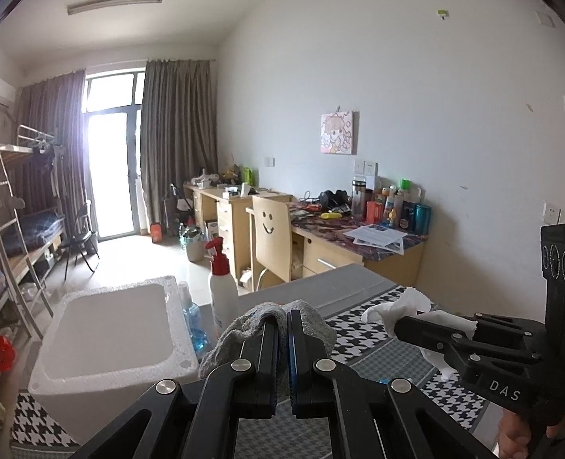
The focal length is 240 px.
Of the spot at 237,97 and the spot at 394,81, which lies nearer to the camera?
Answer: The spot at 394,81, by the look of it.
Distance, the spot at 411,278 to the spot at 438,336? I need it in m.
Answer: I'd say 1.18 metres.
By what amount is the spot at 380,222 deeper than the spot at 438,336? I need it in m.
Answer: Depth difference is 1.10 metres.
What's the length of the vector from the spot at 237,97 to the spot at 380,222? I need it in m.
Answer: Roughly 2.51 metres in a straight line.
